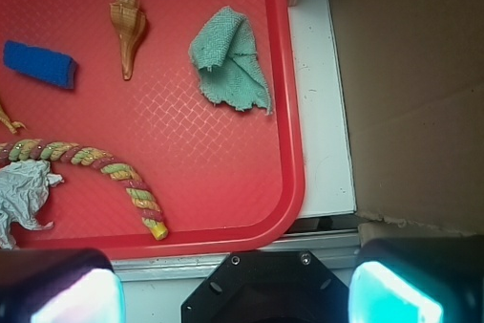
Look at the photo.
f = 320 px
Suppose the image were accidentally flipped left-to-right. On which side of centre would the sponge near (38,64) then be, right or left?

right

Which side of the sponge near (38,64) would I tap, right or left as seen in the image, to move it farther from the shell near (127,25)?

right

Wiping the photo from its right edge toward its left edge, which gets reached sooner, the shell near (127,25) or the white ledge near (323,111)?

the white ledge

Pushing the white ledge near (323,111) rightward: does that bring it nearer the image centre?

no

